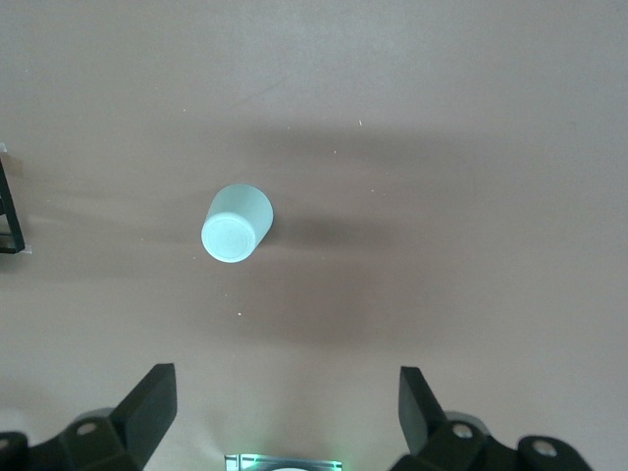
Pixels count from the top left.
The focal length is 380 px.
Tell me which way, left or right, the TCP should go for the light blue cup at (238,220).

left

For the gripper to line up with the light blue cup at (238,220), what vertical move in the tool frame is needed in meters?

0.051 m up

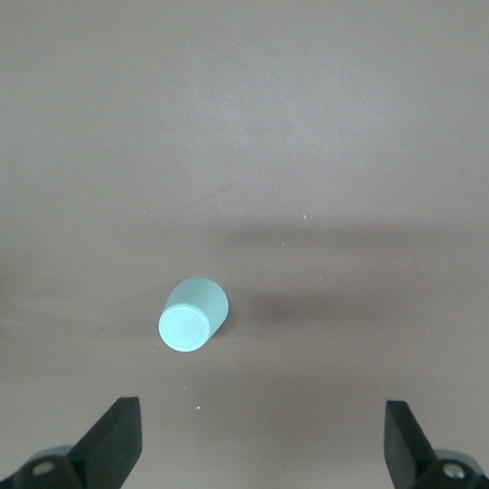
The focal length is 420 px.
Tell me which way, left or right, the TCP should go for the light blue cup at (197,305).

left

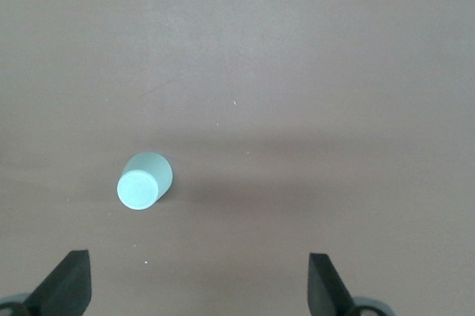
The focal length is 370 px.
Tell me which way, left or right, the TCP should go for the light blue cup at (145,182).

left

